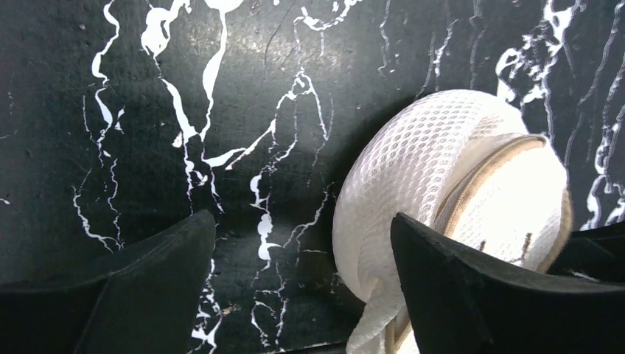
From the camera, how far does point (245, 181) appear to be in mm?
173

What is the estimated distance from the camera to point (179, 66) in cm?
14.8

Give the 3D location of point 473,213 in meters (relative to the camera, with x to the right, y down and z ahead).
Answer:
(0.087, 0.017, 0.165)

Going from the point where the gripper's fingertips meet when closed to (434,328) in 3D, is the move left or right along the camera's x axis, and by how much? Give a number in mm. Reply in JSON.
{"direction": "right", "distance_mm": 43}

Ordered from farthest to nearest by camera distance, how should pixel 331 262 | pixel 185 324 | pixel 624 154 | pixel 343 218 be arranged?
pixel 624 154 → pixel 331 262 → pixel 343 218 → pixel 185 324

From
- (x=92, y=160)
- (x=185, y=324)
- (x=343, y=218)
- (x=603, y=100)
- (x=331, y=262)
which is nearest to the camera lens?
(x=185, y=324)

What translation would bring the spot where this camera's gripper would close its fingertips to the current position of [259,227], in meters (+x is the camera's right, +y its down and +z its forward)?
(-0.025, 0.009, 0.033)

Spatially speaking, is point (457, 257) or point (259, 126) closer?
point (457, 257)

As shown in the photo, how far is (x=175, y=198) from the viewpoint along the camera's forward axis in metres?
0.162

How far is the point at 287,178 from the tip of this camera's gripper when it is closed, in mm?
37

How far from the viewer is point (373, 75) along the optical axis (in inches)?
7.18

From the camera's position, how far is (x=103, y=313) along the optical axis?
0.069 m

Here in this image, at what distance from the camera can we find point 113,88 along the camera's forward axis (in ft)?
0.462

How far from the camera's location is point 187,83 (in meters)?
0.151

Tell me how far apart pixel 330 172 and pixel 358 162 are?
0.79 inches

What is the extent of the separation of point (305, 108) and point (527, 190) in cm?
13.6

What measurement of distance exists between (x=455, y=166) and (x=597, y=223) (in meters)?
0.251

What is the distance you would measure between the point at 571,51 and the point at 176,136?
280 mm

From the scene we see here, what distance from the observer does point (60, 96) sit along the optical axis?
13.5 cm

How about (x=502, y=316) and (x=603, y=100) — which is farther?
(x=603, y=100)

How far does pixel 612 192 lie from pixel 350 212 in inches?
11.42

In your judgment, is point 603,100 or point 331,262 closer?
point 331,262

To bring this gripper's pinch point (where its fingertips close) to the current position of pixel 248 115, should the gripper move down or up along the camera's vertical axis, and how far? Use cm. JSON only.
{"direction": "up", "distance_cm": 5.1}

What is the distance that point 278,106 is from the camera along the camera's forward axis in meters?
0.168

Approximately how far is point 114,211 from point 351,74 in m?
0.142

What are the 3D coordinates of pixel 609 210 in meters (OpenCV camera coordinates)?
(0.291, 0.029, 0.303)

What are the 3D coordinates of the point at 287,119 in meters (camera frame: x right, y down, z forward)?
(-0.011, -0.033, 0.172)
